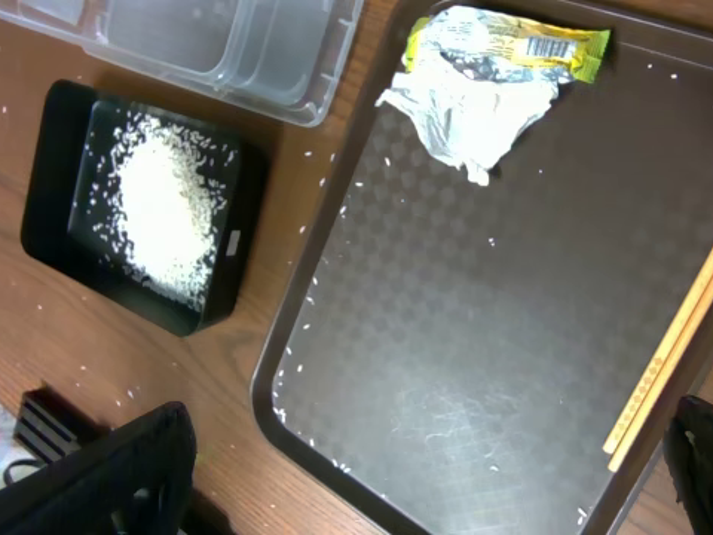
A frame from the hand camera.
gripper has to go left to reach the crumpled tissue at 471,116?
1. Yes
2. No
2
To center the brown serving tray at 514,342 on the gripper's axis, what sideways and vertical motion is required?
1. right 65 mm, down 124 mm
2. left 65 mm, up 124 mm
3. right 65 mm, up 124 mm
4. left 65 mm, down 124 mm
1
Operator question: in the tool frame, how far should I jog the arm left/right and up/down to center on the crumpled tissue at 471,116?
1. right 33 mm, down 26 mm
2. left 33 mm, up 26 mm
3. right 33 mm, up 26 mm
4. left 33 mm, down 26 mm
3
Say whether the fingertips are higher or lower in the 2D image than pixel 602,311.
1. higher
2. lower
2
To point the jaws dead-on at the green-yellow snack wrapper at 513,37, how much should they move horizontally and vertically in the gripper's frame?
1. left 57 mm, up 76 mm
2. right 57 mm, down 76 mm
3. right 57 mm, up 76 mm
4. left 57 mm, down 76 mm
3
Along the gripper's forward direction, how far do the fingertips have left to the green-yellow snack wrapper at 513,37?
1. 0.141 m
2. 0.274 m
2
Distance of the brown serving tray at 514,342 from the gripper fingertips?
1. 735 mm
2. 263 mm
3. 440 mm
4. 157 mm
2
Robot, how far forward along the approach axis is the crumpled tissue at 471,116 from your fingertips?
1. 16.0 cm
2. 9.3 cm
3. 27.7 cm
3
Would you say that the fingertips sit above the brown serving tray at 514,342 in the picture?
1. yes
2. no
2
